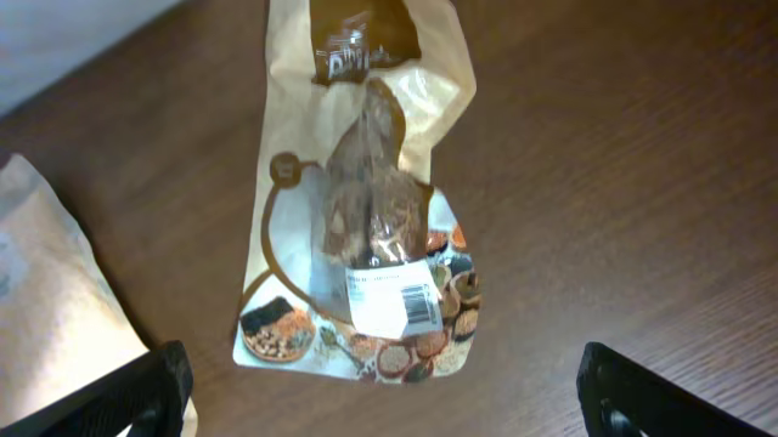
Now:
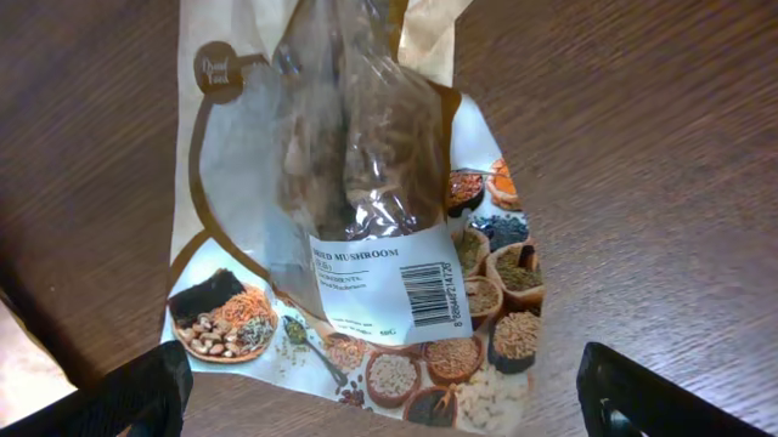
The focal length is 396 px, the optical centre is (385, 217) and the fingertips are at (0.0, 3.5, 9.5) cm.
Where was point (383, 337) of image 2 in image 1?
[389, 332]
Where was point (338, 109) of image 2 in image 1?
[366, 196]
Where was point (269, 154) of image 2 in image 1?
[318, 221]
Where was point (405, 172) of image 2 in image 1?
[402, 231]
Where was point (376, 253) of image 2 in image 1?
[385, 277]
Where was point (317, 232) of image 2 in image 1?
[351, 264]
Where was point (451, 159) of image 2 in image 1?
[428, 224]
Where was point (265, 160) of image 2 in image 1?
[314, 225]
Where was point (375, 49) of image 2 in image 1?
[384, 162]
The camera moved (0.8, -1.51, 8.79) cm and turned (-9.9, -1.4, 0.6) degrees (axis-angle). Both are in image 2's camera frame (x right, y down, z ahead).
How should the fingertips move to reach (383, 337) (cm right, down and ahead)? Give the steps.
Match in image 1: (389, 332)
Lens distortion: small
Corrected for the turn = (389, 332) rotated by (9.9, 1.4, -0.6) degrees = (399, 261)
Shift in y = 261 - 337 = -76 px
Pixels from centre = 261 - 217 = 44 px
Depth = (focal length * move down - pixels from centre * move ahead) / shift = (396 * (-1.51) - 44 * 8.79) / (-76) = (-597.96 - 386.76) / (-76) = -984.72 / (-76) = 13.0 cm
Right of the camera = (x - centre x) * depth / focal length = (383 - 385) * 13.0 / 396 = -0.1 cm
Down from the camera = (y - centre y) * depth / focal length = (337 - 217) * 13.0 / 396 = 3.9 cm
From the fingertips = (right, down, depth) - fingertips = (-0.1, 3.9, 13.0) - (0.0, 3.5, 9.5) = (-0.1, 0.4, 3.5) cm
Is that point where the fingertips would close? no
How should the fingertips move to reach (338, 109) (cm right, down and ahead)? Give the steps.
Match in image 1: (366, 196)
Lens distortion: small
Corrected for the turn = (366, 196) rotated by (9.9, 1.4, -0.6) degrees = (375, 126)
Shift in x = 375 - 338 = 37 px
Pixels from centre = 375 - 385 = -10 px
Depth = (focal length * move right - pixels from centre * move ahead) / shift = (396 * 0.8 - (-10) * 8.79) / 37 = (316.8 - (-87.9)) / 37 = 404.7 / 37 = 10.9 cm
Right of the camera = (x - centre x) * depth / focal length = (338 - 385) * 10.9 / 396 = -1.3 cm
Down from the camera = (y - centre y) * depth / focal length = (109 - 217) * 10.9 / 396 = -3.0 cm
From the fingertips = (right, down, depth) - fingertips = (-1.3, -3.0, 10.9) - (0.0, 3.5, 9.5) = (-1.3, -6.5, 1.4) cm
Is that point where the fingertips would close? no
